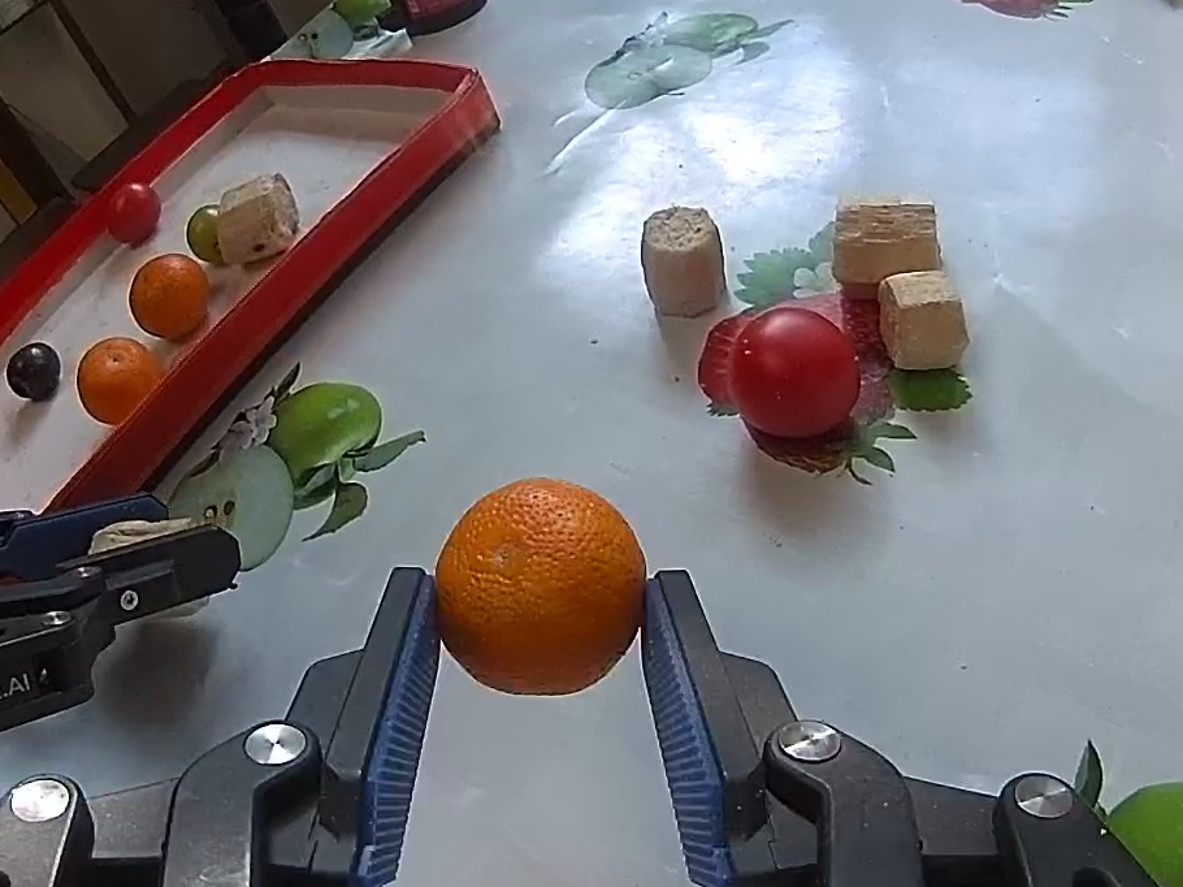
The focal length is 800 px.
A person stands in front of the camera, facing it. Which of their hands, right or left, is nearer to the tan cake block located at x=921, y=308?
Left.

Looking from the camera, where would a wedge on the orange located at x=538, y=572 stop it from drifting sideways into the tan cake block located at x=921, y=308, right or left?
Right.

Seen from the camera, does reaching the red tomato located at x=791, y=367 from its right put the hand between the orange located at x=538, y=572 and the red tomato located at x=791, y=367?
No.

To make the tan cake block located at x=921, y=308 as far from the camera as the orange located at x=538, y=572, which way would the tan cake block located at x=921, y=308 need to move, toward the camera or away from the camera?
Toward the camera.

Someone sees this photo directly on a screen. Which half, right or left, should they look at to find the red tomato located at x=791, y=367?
Right.

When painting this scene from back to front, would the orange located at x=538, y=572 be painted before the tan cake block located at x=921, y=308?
No.

